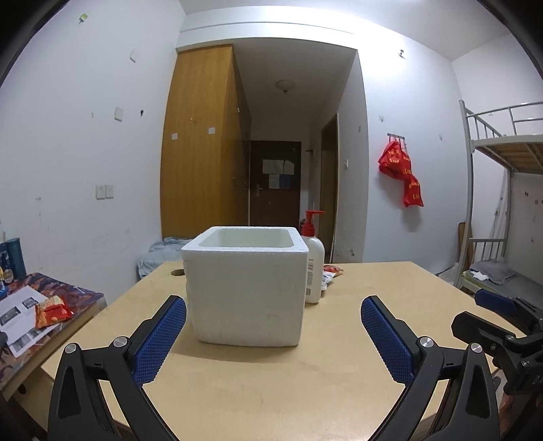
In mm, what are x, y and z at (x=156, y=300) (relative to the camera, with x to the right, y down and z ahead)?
(-266, 148, 413)

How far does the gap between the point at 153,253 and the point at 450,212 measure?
2945 millimetres

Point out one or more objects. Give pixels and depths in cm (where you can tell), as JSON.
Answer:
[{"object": "red snack bag", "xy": [53, 310]}, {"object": "wooden table", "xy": [339, 366], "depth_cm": 24.9}, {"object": "bottle", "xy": [314, 265], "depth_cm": 41.8}, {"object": "white foam box", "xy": [245, 287], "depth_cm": 27.3}, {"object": "packets", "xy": [331, 273], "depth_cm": 55.2}, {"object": "bunk bed", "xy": [508, 206]}]

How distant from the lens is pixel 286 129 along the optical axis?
3.967 metres

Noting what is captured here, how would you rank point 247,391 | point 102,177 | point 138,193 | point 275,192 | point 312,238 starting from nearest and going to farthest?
point 247,391 → point 312,238 → point 102,177 → point 138,193 → point 275,192

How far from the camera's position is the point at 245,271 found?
268 millimetres

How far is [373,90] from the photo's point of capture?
1.441 metres

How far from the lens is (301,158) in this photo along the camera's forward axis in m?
4.101

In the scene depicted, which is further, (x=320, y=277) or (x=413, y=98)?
(x=413, y=98)

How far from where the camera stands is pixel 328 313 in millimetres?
397

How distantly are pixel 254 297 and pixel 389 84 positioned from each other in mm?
2285

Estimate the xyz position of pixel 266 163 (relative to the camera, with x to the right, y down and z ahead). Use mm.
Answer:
(-125, -1499, 4122)

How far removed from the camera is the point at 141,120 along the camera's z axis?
1.206 meters

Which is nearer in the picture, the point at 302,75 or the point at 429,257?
the point at 429,257

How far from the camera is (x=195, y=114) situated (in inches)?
61.69

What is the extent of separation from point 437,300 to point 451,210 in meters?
2.075

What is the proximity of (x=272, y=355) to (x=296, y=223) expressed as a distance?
4149 millimetres

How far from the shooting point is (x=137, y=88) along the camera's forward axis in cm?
101.4
